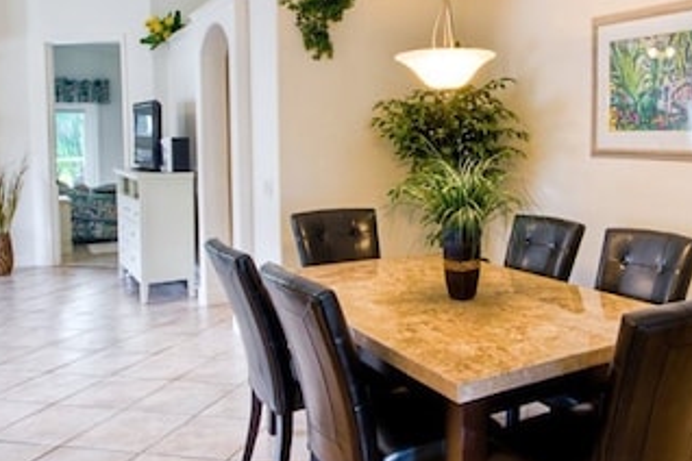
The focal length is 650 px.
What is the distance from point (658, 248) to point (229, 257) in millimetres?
1640

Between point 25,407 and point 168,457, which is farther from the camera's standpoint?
point 25,407

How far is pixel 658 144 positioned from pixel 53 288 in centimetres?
564

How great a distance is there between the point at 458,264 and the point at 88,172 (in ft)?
36.8

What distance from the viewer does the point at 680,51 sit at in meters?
2.83

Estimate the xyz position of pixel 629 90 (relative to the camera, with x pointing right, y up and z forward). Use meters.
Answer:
(1.50, 0.74, 3.15)

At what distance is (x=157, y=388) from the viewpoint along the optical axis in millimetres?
3981

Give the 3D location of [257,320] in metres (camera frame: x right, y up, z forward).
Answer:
(-0.29, -0.31, 2.49)

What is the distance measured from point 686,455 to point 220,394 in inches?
104

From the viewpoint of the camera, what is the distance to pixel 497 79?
416 centimetres

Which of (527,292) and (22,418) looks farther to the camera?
(22,418)

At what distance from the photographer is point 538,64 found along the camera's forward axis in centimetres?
382

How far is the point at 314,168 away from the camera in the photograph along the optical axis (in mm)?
4354

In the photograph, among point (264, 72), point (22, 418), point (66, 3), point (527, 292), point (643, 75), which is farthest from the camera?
point (66, 3)

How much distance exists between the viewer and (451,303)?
7.83ft

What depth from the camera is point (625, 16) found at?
311 cm

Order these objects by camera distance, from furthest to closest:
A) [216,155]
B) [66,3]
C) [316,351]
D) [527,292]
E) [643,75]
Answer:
[66,3], [216,155], [643,75], [527,292], [316,351]

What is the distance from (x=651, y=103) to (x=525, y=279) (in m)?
1.21

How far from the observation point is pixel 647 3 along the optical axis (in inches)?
118

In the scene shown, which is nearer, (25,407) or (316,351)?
(316,351)

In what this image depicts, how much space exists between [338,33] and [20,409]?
8.92ft

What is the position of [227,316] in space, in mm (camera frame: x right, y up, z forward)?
(-854, -636, 5364)

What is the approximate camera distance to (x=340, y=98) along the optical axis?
4325 mm
